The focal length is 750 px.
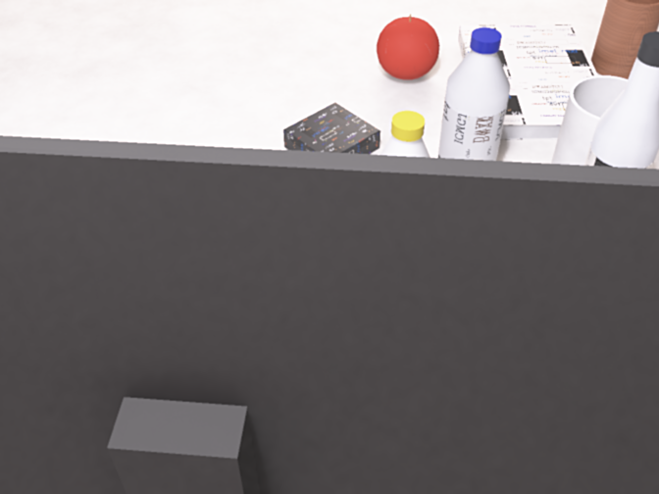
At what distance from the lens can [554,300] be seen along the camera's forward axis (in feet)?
0.857

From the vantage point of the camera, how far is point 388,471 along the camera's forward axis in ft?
1.174

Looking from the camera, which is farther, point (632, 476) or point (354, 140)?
point (354, 140)

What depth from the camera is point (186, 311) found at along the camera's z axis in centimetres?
28.3

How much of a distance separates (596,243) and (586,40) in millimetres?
934

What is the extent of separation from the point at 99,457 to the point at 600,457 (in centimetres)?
24.0

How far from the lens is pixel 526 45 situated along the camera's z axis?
1025 millimetres

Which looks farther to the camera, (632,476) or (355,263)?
(632,476)

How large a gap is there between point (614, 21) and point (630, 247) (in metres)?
0.823

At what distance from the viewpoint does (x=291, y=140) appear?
0.884m

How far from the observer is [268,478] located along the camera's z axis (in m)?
0.374

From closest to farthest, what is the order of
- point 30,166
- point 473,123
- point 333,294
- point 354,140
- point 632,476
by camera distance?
point 30,166 < point 333,294 < point 632,476 < point 473,123 < point 354,140

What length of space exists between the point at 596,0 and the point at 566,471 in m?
1.002

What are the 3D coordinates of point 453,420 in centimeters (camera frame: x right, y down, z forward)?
(5.3, 7.5, 32.1)

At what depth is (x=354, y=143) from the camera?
2.839 feet

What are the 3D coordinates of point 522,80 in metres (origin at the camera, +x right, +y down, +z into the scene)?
(0.249, -0.214, 0.964)

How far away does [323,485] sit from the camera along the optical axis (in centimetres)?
37.4
